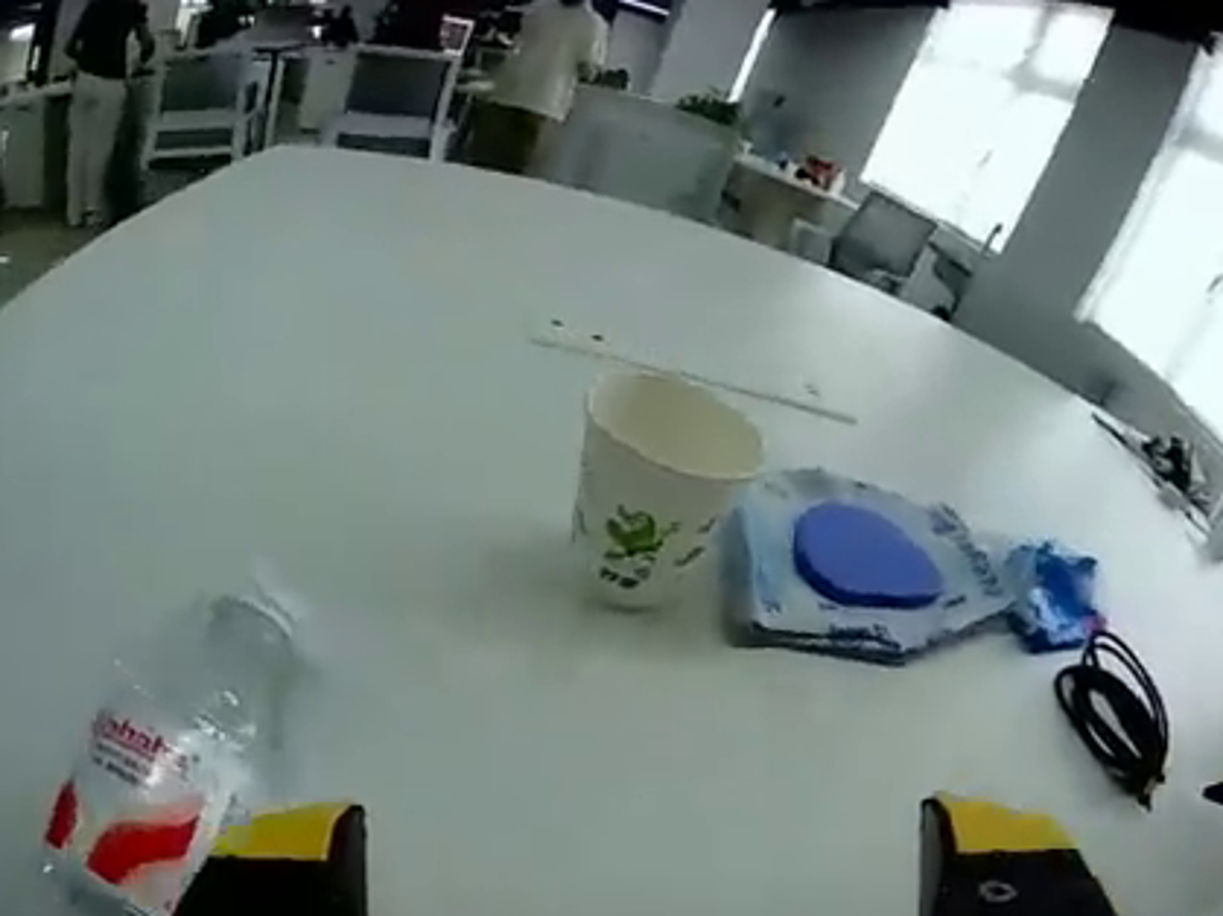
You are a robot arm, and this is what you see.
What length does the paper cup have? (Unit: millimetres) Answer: 97 mm or so.
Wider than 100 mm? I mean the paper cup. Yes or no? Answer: No.
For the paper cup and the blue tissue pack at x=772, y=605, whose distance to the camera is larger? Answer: My answer is the blue tissue pack.
